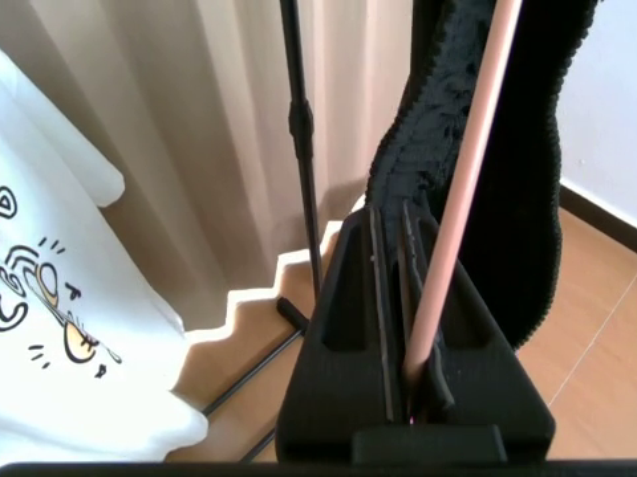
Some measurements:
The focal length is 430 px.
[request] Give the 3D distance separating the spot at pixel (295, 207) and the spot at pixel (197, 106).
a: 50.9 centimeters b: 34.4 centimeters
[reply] a
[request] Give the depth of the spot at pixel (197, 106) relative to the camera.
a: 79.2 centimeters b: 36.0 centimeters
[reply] a
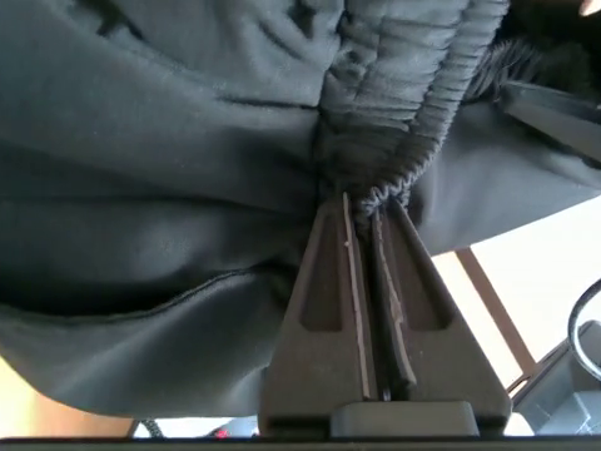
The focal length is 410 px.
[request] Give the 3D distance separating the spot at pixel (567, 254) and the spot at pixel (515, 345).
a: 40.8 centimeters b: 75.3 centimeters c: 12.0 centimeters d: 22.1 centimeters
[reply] a
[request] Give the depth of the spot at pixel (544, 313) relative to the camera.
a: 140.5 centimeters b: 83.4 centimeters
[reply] a
